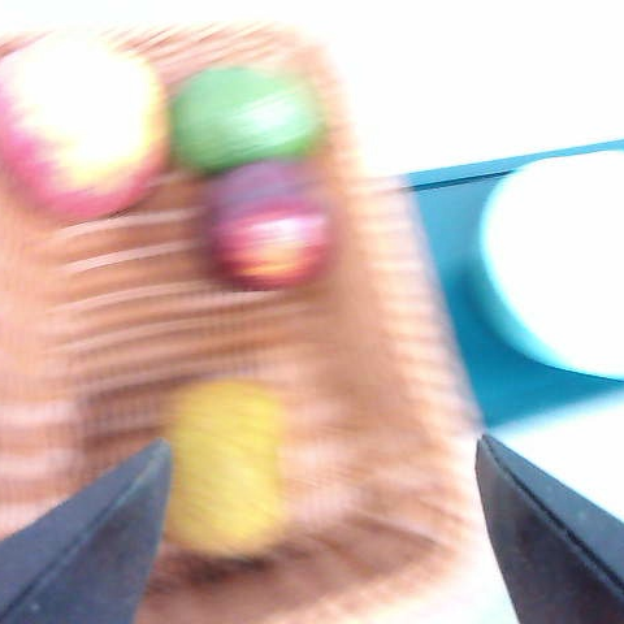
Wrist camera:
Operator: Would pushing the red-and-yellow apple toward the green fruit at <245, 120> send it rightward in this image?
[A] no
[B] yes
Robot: B
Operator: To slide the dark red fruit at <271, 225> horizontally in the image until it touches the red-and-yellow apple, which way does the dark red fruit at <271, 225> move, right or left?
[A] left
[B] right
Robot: A
